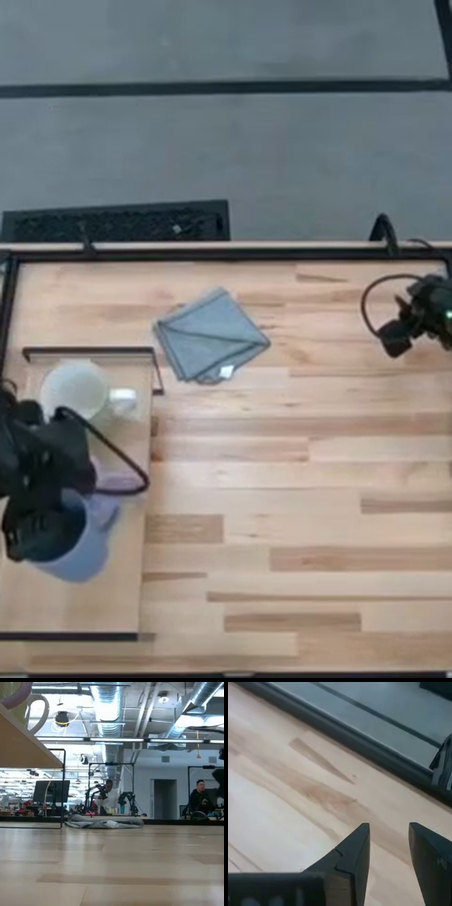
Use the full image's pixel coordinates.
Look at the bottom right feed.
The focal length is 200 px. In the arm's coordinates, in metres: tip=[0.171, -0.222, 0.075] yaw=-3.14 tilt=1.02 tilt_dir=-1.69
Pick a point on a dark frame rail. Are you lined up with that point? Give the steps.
Dark frame rail: pixel (375, 750)
Spot straight below the gripper: (360, 876)
Gap right in the image ≈ 0.012 m
Gap up in the image ≈ 0.159 m
Image right, in the arm's axes = (cos(yaw), sin(yaw)) = (cos(-3.14), sin(-3.14)) = (-1.000, -0.002)
Image up, in the arm's axes = (-sin(yaw), cos(yaw)) = (0.002, -1.000)
Move = gap right * image right + gap up * image up = 0.012 * (-1.000, -0.002) + 0.159 * (0.002, -1.000) = (-0.012, -0.159) m
Goal = tip + move = (0.171, -0.222) + (-0.012, -0.159) = (0.159, -0.381) m
Length of the move = sqrt((-0.012)^2 + (-0.159)^2) = 0.159 m
Lined up (within 0.02 m)? 0.159 >= 0.02, so no
